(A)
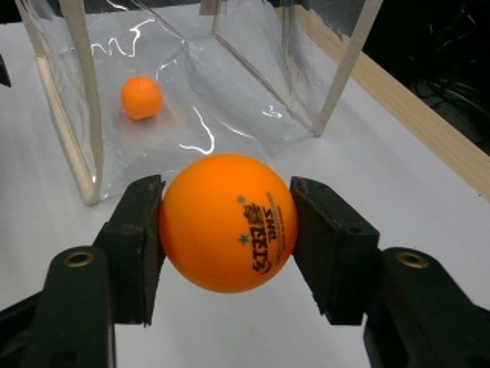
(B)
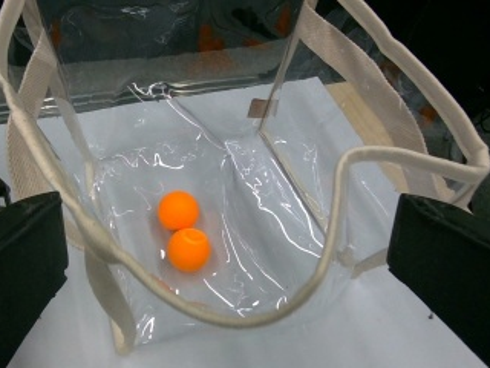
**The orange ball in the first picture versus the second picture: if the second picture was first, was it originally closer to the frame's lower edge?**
Yes.

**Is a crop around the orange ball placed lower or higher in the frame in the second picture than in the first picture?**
Lower.

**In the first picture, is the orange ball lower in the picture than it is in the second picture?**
No.

